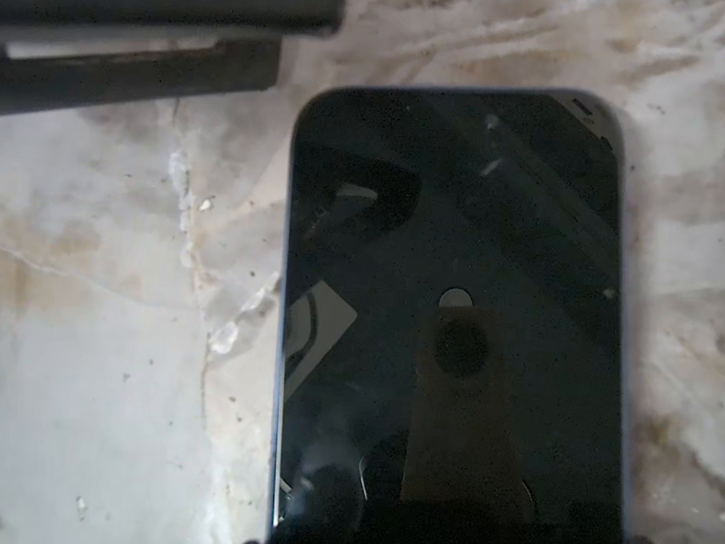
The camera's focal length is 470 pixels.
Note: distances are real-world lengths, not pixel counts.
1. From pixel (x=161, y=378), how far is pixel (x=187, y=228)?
My estimate is 3.9 cm.
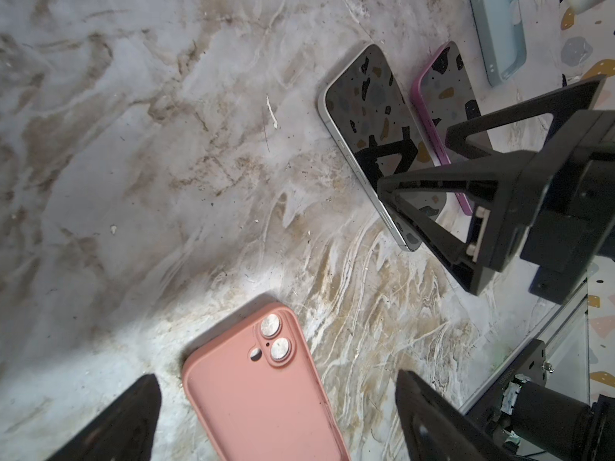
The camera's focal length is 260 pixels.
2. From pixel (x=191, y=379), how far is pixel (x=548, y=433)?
My estimate is 38.5 cm.
